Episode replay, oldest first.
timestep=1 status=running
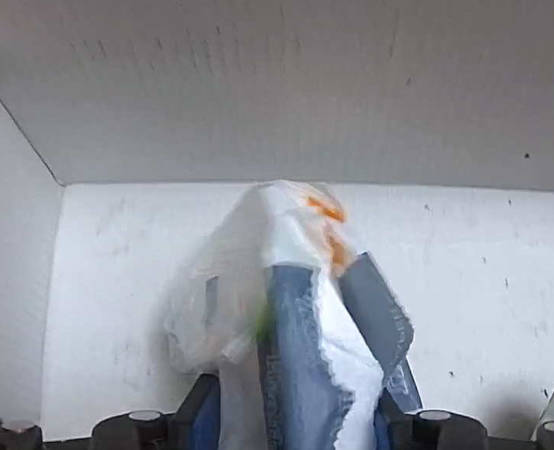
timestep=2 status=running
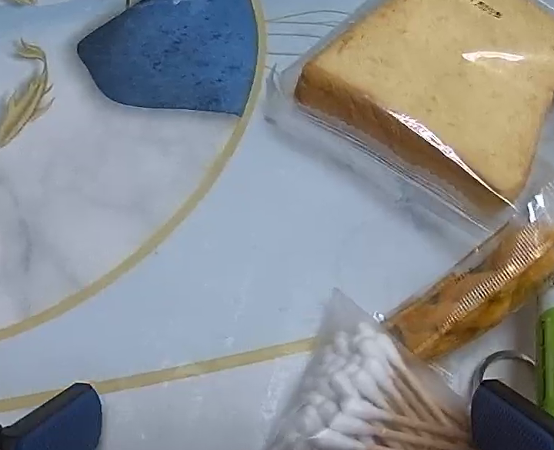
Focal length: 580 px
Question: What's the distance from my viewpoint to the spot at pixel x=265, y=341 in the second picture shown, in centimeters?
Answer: 16.6

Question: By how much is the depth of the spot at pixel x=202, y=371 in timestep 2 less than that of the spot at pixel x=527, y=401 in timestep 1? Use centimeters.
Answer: 2.6

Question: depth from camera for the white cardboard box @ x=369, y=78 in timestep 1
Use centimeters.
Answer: 16.5

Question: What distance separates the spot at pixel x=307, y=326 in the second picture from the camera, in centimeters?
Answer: 17.0

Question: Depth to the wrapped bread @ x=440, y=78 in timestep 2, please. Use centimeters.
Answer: 18.6

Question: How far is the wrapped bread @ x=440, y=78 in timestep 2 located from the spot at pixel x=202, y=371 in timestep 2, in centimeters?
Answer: 12.3

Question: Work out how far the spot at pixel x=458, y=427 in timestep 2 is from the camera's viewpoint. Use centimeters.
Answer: 13.7

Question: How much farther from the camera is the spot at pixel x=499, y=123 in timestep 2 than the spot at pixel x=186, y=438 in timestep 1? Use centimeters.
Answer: 8.0

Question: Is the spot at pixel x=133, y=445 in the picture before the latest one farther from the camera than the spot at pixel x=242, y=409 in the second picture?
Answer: no

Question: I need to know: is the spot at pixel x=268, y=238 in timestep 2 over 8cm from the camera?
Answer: yes

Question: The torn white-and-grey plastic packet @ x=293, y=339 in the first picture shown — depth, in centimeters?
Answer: 11.3

